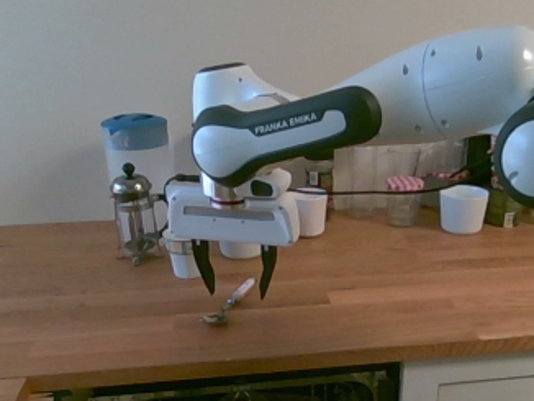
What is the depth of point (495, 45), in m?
0.633
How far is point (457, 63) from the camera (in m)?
0.650
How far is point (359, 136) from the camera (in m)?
0.704
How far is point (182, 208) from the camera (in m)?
0.981
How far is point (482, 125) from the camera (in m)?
0.677
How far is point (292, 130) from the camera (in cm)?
73.0
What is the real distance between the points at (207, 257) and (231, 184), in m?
0.237
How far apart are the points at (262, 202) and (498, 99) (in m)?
0.394
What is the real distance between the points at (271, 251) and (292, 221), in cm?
6.5
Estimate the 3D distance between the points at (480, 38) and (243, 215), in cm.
44.2
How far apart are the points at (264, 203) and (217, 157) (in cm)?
16.5
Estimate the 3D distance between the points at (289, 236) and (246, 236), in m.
0.067
